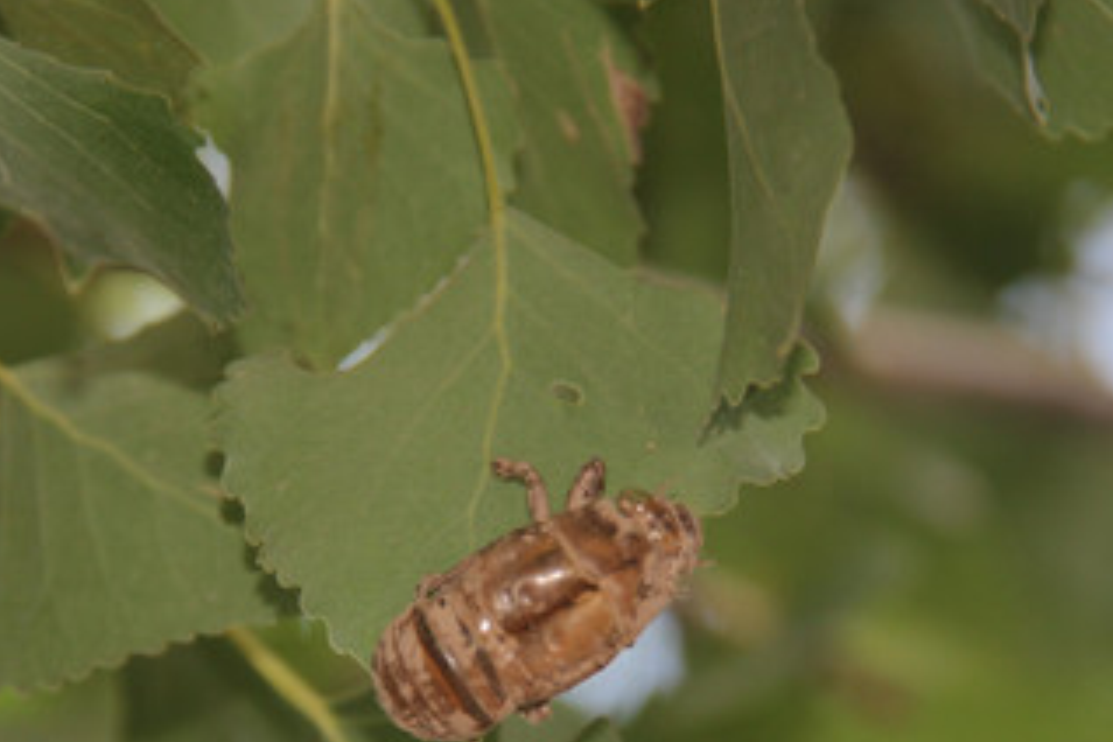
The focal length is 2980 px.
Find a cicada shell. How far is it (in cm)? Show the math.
Pixel: (533, 607)
Edges: (386, 712), (680, 505)
Size in the image = √((680 - 386)² + (712 - 505)²) = 360 px
Physical size ≈ 3.0 cm
Distance = focal length · physical size / size in the image = 2980 · 3.0 / 360 = 24.8 cm
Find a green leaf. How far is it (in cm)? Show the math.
Pixel: (481, 404)
Edges: (243, 502), (796, 390)
Size in the image = √((796 - 243)² + (502 - 390)²) = 564 px
Physical size ≈ 4.6 cm
Distance = focal length · physical size / size in the image = 2980 · 4.6 / 564 = 24.3 cm
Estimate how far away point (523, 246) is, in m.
0.251
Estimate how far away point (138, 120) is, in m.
0.229
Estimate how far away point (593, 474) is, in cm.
24.2
